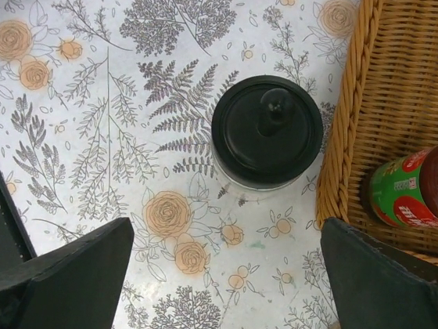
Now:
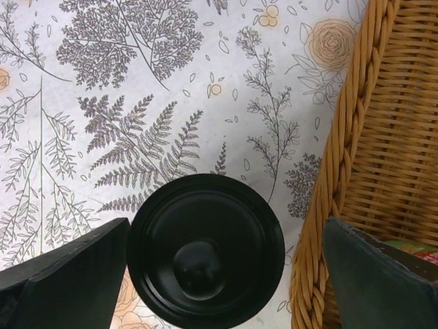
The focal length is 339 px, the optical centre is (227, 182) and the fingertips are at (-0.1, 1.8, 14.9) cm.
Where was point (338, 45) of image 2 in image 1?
[343, 18]
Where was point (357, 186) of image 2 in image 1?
[366, 124]
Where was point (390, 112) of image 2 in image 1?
[388, 66]
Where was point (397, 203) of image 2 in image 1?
[399, 137]
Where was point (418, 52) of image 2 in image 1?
[407, 21]
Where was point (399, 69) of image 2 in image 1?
[393, 34]
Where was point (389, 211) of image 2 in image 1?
[392, 144]
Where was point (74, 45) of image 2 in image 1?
[134, 22]
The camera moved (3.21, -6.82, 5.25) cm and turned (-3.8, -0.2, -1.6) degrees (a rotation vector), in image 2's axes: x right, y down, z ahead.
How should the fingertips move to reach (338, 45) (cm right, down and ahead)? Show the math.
In image 1: (343, 18)
Lens distortion: small
With the camera's turn undone = (343, 18) rotated by (3.8, 0.2, 1.6) degrees = (353, -7)
Disparity in y = -7 - 45 = -52 px
Pixels from centre = -7 - 182 = -189 px
Depth = (focal length · move down - pixels from centre · move ahead) / disparity = (339 · (-6.82) - (-189) · 5.25) / (-52) = (-2311.98 - (-992.25)) / (-52) = -1319.73 / (-52) = 25.4 cm
Right of the camera ≈ 8.4 cm
Down from the camera ≈ -10.4 cm
From the fingertips = (right, down, depth) - fingertips = (8.4, -10.4, 25.4) - (-0.1, 1.8, 14.9) = (8.5, -12.2, 10.5) cm
If I closed now, would that point be between the fingertips? no
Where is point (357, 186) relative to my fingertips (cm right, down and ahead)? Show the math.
In image 1: (366, 124)
Lens distortion: small
With the camera's turn undone = (366, 124) rotated by (3.8, 0.2, 1.6) degrees = (371, 104)
Disparity in y = 104 - 186 = -82 px
Pixels from centre = 104 - 182 = -78 px
Depth = (focal length · move down - pixels from centre · move ahead) / disparity = (339 · (-6.82) - (-78) · 5.25) / (-82) = (-2311.98 - (-409.5)) / (-82) = -1902.48 / (-82) = 23.2 cm
Right of the camera = (x - centre x) · depth / focal length = (357 - 227) · 23.2 / 339 = 8.9 cm
Down from the camera = (y - centre y) · depth / focal length = (186 - 182) · 23.2 / 339 = 0.3 cm
From the fingertips = (right, down, depth) - fingertips = (8.9, 0.3, 23.2) - (-0.1, 1.8, 14.9) = (9.0, -1.5, 8.3) cm
If I closed now, would that point be between the fingertips? no
